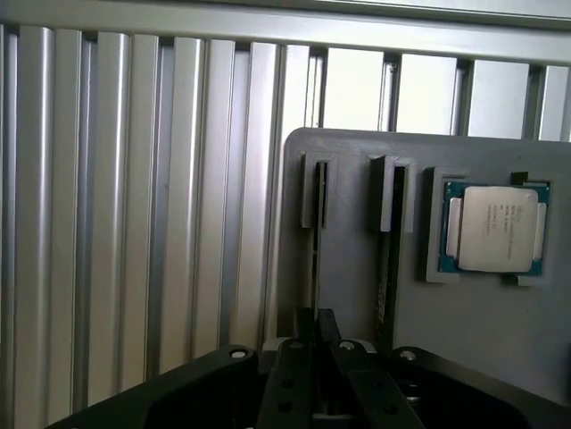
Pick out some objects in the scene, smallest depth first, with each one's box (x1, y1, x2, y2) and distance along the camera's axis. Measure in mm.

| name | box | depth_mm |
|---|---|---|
| silver CPU processor | [446, 186, 547, 273] | 170 |
| gray plastic tray | [278, 129, 571, 405] | 187 |

